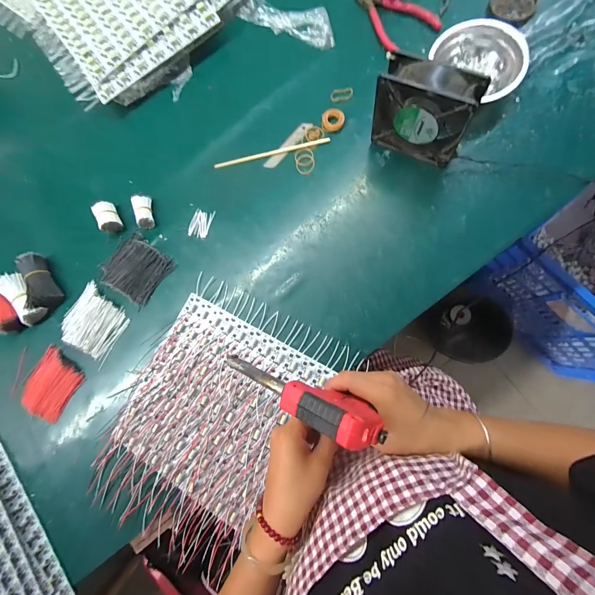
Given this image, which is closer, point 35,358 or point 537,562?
point 537,562

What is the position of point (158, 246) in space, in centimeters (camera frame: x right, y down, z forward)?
(-22.9, -8.4, 49.6)

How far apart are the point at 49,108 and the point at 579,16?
89.1 centimetres

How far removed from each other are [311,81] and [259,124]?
0.362 feet

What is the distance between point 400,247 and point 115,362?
478 mm

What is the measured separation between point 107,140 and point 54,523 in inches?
24.32

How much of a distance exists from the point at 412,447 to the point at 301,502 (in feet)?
0.402

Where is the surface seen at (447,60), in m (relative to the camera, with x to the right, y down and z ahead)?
(0.224, -0.353, 0.450)

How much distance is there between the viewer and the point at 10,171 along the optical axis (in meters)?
0.555

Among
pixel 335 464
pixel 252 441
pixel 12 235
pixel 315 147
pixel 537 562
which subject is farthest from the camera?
pixel 12 235

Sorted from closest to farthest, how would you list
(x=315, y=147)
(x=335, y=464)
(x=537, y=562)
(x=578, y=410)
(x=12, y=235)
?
(x=537, y=562) < (x=335, y=464) < (x=315, y=147) < (x=12, y=235) < (x=578, y=410)

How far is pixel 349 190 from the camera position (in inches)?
18.61

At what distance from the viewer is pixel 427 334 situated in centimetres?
99.6

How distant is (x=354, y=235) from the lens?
455mm

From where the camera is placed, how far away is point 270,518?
0.300 metres

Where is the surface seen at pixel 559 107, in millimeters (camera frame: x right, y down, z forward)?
(375, -272, 432)

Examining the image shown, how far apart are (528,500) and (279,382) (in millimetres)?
288

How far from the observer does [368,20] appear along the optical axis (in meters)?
0.495

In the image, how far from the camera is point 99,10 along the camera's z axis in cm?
52.0

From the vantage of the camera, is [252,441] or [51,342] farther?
[51,342]

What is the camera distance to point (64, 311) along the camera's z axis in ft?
1.658

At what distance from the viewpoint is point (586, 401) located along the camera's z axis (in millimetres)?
903

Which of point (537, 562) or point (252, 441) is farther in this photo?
point (252, 441)
